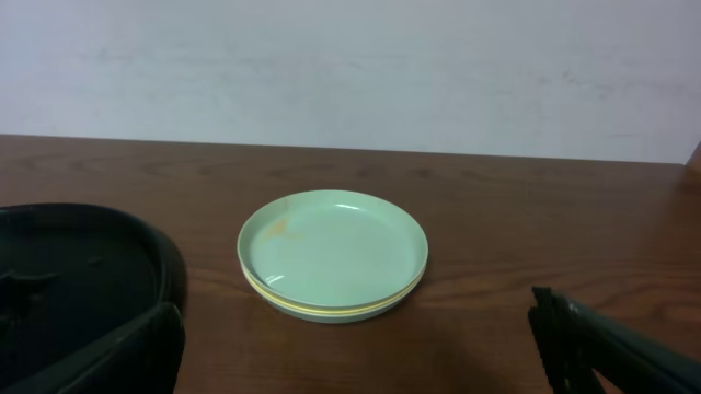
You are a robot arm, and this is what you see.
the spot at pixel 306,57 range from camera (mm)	539
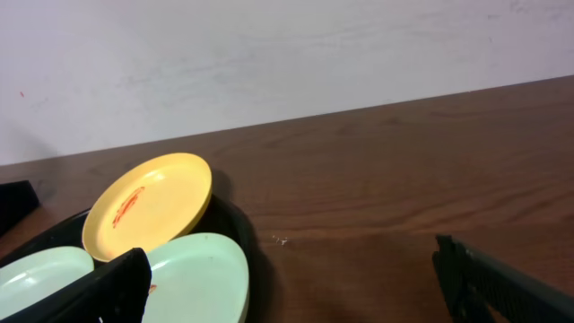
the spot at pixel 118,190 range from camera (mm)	435
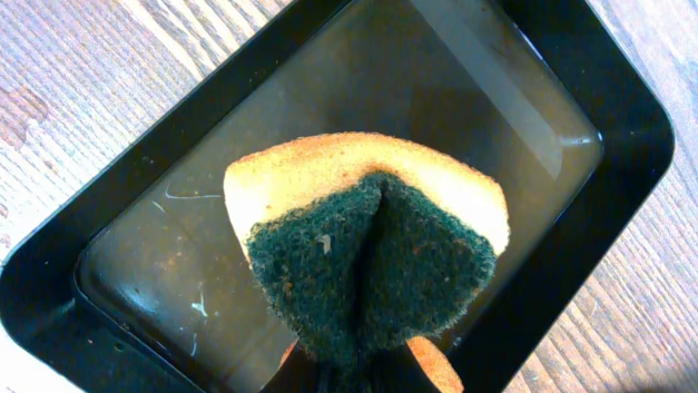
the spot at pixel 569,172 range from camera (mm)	223
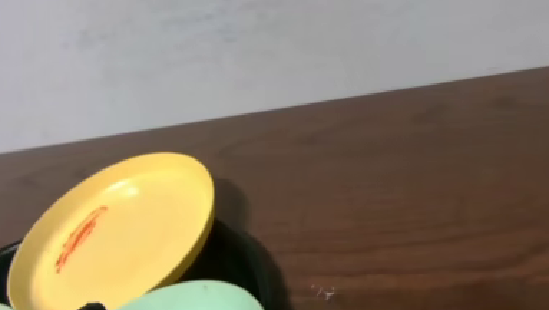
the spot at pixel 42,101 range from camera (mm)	717
